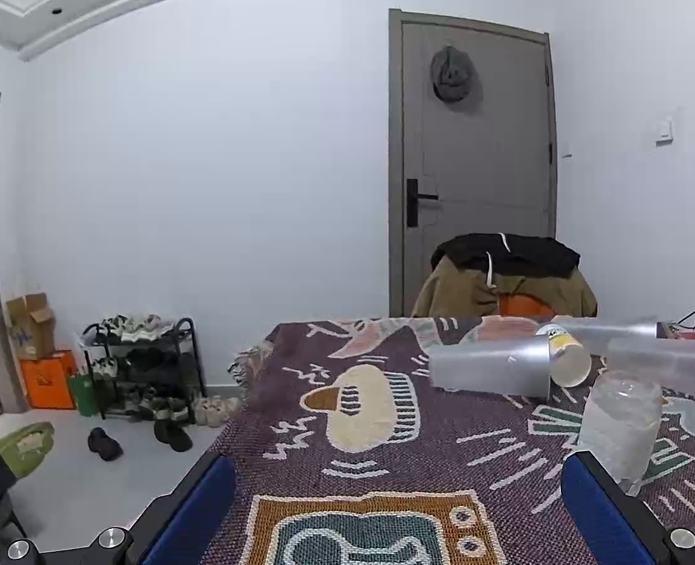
How much distance separates the camera from the point at (150, 417)? Tell me briefly.

Roughly 6.0 ft.

Measure how far the point at (115, 200) and the shoe rack at (144, 368) are from each other. Tell me briefly.

Close to 3.0 ft.

Need the camera-distance difference: the point at (107, 170) minus the point at (209, 468). Tell me briefly.

About 5.6 ft further away.

For the log: distance between the point at (521, 281) and the point at (330, 265)? Tell me briefly.

That's roughly 3.2 ft.

What distance separates the point at (521, 281) from the camera? Tell me briefly.

That's 4.0 ft.

I'd like the distance from the camera to the shoe rack at (144, 368). Tell me briefly.

Maybe 5.9 ft.

